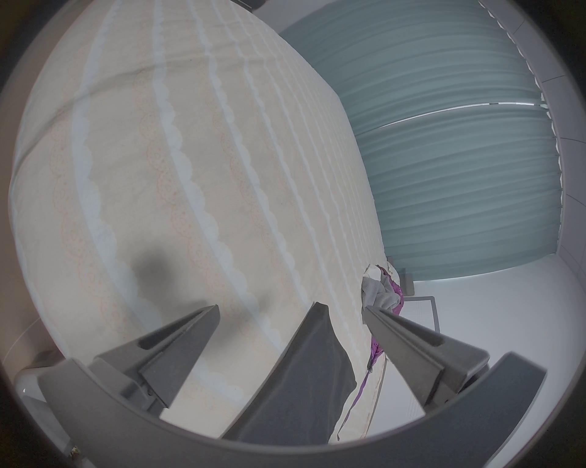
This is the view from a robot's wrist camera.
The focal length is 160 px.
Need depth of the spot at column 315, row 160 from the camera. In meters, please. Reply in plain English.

The estimated depth of the spot at column 315, row 160 from the camera is 0.329 meters.

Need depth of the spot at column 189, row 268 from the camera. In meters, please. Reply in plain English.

The estimated depth of the spot at column 189, row 268 from the camera is 0.110 meters.

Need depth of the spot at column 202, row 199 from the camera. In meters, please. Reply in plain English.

The estimated depth of the spot at column 202, row 199 from the camera is 0.126 meters.

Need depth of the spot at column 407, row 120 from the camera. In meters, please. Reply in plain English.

The estimated depth of the spot at column 407, row 120 from the camera is 1.005 meters.

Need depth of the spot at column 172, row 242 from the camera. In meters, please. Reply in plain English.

The estimated depth of the spot at column 172, row 242 from the camera is 0.103 meters.

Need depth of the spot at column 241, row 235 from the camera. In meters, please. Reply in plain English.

The estimated depth of the spot at column 241, row 235 from the camera is 0.156 meters.

